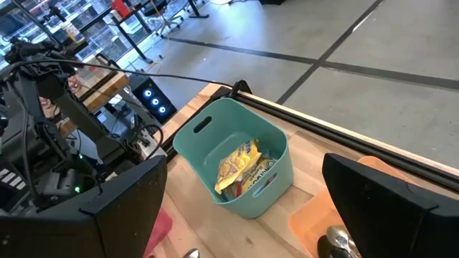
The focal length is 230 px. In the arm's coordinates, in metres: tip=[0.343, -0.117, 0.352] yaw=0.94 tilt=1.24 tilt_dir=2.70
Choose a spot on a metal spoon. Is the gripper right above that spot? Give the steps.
Metal spoon: at (337, 235)
Spot straight below the gripper: below the image
Offset right in the image ≈ 0.000 m
Offset up in the image ≈ 0.094 m
Image right, in the arm's axes = (cos(yaw), sin(yaw)) = (cos(0.94), sin(0.94)) = (0.590, 0.808)
Image up, in the arm's axes = (-sin(yaw), cos(yaw)) = (-0.808, 0.590)
Move = offset right × image right + offset up × image up = 0.000 × (0.590, 0.808) + 0.094 × (-0.808, 0.590) = (-0.076, 0.055) m
Goal = tip + move = (0.343, -0.117) + (-0.076, 0.055) = (0.267, -0.062) m
Length of the move = √((-0.076)² + 0.055²) = 0.094 m
Lined up (within 0.02 m)? 0.094 ≥ 0.02, so no
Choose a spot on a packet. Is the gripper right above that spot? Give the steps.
Packet: at (237, 164)
Spot straight below the gripper: below the image
Offset right in the image ≈ -0.138 m
Offset up in the image ≈ 0.240 m
Image right, in the arm's axes = (cos(yaw), sin(yaw)) = (cos(0.94), sin(0.94)) = (0.590, 0.808)
Image up, in the arm's axes = (-sin(yaw), cos(yaw)) = (-0.808, 0.590)
Move = offset right × image right + offset up × image up = -0.138 × (0.590, 0.808) + 0.240 × (-0.808, 0.590) = (-0.275, 0.030) m
Goal = tip + move = (0.343, -0.117) + (-0.275, 0.030) = (0.068, -0.087) m
Length of the move = √((-0.275)² + 0.030²) = 0.277 m
Lined up (within 0.02 m)? 0.277 ≥ 0.02, so no
